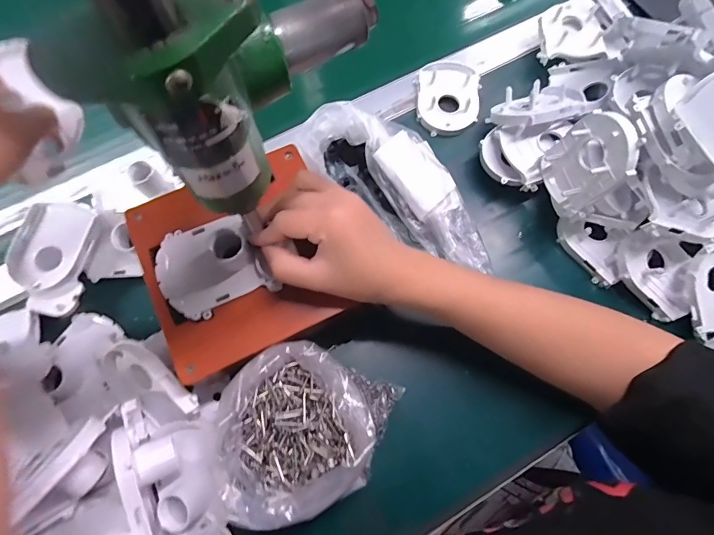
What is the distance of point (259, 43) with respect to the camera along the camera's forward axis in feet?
0.560

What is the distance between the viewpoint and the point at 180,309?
0.295 m

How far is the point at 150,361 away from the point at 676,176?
440 mm

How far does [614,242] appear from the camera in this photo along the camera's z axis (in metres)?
0.374

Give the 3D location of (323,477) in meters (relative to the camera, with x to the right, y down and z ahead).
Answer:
(-0.021, 0.135, 0.258)

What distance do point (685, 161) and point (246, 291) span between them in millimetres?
356

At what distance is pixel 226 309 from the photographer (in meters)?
0.302

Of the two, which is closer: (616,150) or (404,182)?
(616,150)

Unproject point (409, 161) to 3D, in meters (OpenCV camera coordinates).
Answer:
(0.050, -0.101, 0.381)

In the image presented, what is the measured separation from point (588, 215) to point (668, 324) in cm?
12.4

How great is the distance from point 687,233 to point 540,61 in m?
0.237

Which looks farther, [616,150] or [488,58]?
[488,58]

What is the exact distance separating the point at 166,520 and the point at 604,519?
11.14 inches

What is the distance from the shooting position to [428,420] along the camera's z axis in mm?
355

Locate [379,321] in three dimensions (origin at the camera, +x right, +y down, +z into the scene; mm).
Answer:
(21, 49, 367)

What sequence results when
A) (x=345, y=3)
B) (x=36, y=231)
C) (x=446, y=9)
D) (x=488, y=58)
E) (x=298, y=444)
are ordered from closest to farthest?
(x=345, y=3) → (x=298, y=444) → (x=36, y=231) → (x=488, y=58) → (x=446, y=9)

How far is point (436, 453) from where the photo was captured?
346 millimetres

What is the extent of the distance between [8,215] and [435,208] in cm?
42.6

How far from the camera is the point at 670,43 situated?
334 mm

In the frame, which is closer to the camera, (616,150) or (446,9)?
(616,150)

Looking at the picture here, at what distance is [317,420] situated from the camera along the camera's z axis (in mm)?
278

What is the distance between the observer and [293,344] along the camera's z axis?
0.291m

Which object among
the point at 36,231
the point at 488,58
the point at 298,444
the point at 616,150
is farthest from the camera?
the point at 488,58
